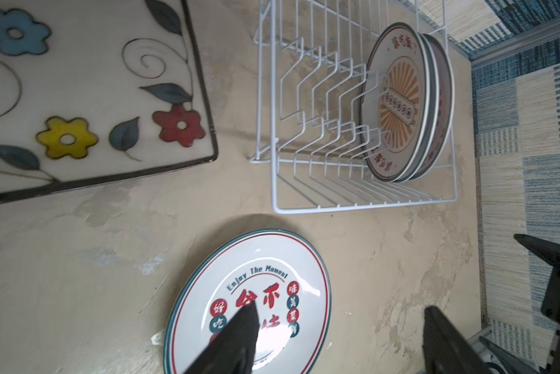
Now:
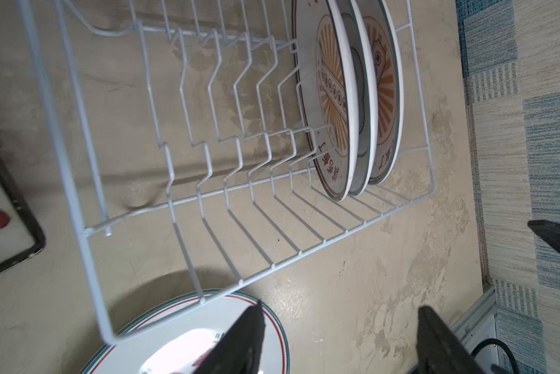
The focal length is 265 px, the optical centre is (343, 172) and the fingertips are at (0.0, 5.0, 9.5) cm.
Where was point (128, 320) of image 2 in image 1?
[230, 238]
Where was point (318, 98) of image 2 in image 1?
[377, 114]
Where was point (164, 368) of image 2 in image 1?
[246, 285]
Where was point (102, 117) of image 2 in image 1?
[245, 93]
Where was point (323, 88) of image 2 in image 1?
[385, 106]
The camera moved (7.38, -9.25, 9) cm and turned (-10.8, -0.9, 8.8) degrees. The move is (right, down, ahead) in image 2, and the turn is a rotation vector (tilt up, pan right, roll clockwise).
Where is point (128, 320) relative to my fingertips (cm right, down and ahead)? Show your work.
Same point in image 1: (230, 238)
Lens distortion: small
Without the rotation = (230, 238) rotated by (10.8, 0.9, -8.8) degrees = (246, 202)
Shift in x = 246 - 128 = 118 px
Pixels from centre = 246 - 343 = -97 px
Depth = (focal length · move right - pixels from centre · move ahead) / shift = (265 · 7.38 - (-97) · 9) / 118 = (1955.7 - (-873)) / 118 = 2828.7 / 118 = 24.0 cm
Right of the camera ≈ -19.5 cm
Down from the camera ≈ 12.6 cm
Offset = (right, down, depth) - fingertips = (-19.5, 12.6, 24.0) - (0.0, 5.0, 9.5) = (-19.5, 7.6, 14.5) cm
If I closed now, would that point be between the fingertips? no
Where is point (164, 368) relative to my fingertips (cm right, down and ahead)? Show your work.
Same point in image 1: (246, 285)
Lens distortion: small
Without the rotation = (246, 285) rotated by (10.8, 0.9, -8.8) degrees = (270, 241)
Shift in y = 241 - 368 = -127 px
Pixels from centre = 241 - 172 = 69 px
Depth = (focal length · move down - pixels from centre · move ahead) / shift = (265 · (-9.25) - 69 · 9) / (-127) = (-2451.25 - 621) / (-127) = -3072.25 / (-127) = 24.2 cm
Right of the camera ≈ -16.4 cm
Down from the camera ≈ 16.9 cm
Offset = (right, down, depth) - fingertips = (-16.4, 16.9, 24.2) - (0.0, 5.0, 9.5) = (-16.4, 11.9, 14.7) cm
If I closed now, would that point be between the fingertips? no
